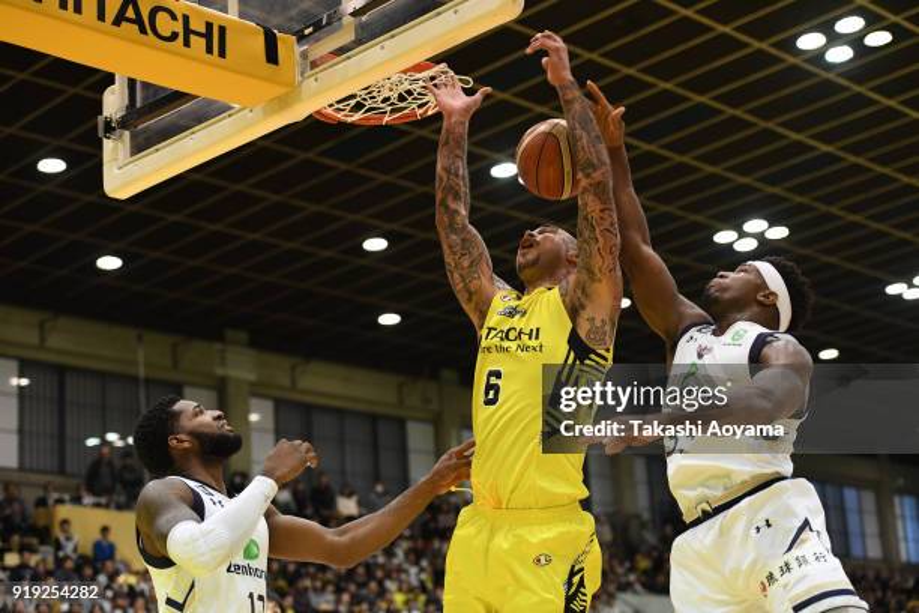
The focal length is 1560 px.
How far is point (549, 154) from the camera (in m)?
6.555
